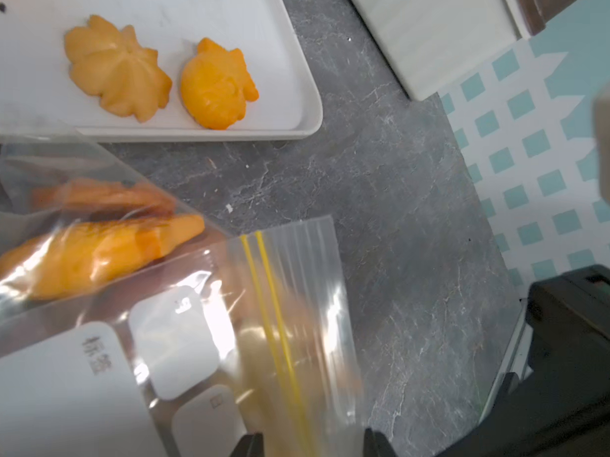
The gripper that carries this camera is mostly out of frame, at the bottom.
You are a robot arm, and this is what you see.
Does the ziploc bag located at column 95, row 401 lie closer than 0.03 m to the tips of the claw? No
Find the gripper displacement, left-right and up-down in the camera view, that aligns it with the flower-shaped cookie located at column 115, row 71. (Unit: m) 0.083 m to the left, then 0.093 m up
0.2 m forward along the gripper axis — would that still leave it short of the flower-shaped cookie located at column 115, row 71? No
